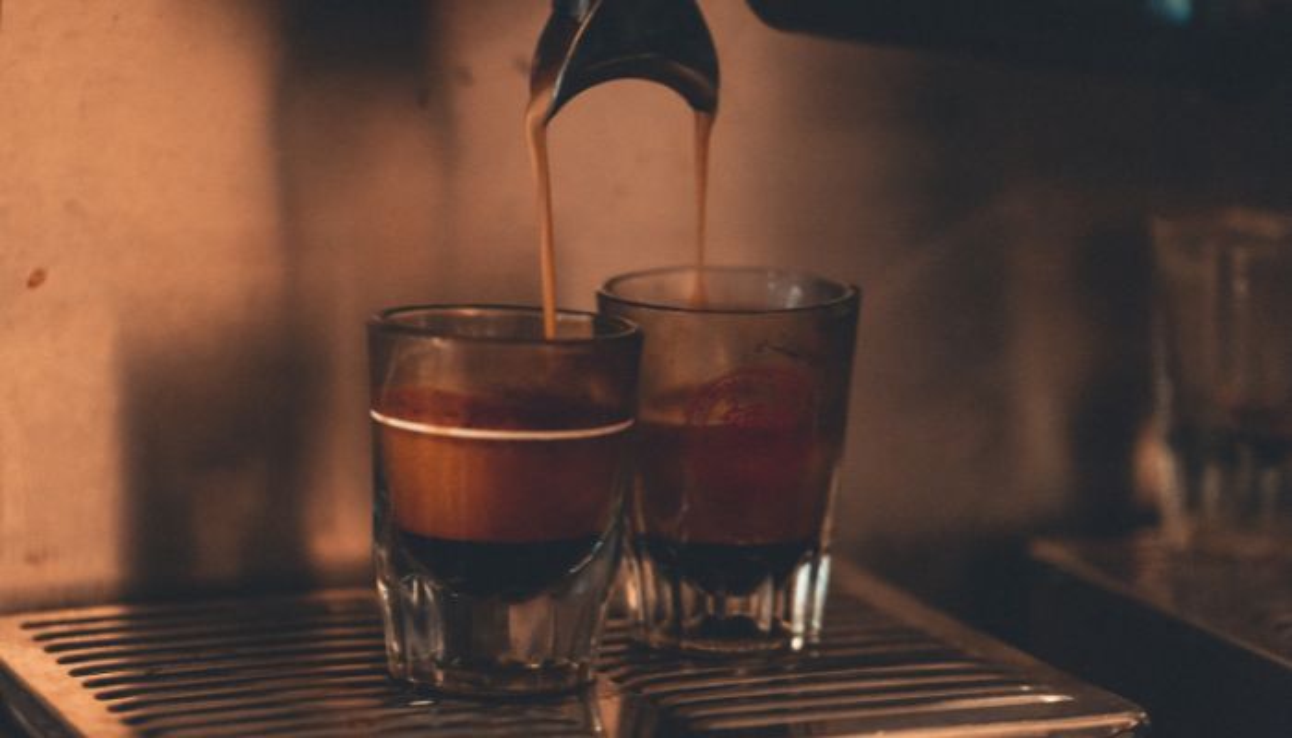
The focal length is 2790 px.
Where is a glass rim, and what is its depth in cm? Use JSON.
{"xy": [499, 309], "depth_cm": 55.3}
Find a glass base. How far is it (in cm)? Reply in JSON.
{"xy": [493, 630], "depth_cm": 52.6}
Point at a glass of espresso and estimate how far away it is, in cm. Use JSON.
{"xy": [497, 491], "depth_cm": 51.4}
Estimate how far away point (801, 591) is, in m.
0.569
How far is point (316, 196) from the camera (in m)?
0.593
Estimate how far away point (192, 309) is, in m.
0.585
